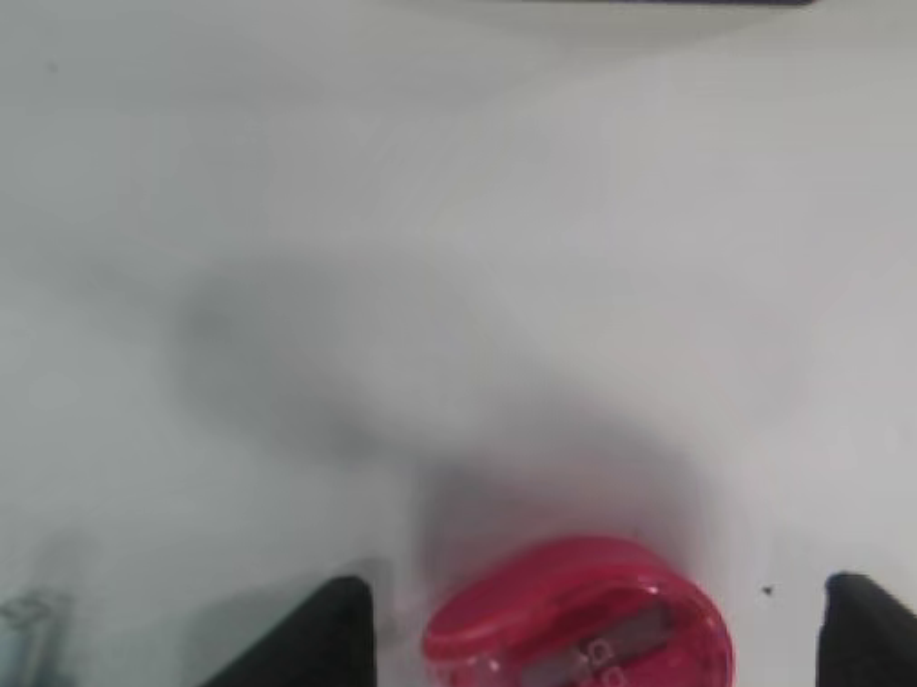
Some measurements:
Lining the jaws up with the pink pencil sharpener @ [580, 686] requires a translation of 0.1 inches to the left and 0.2 inches down.
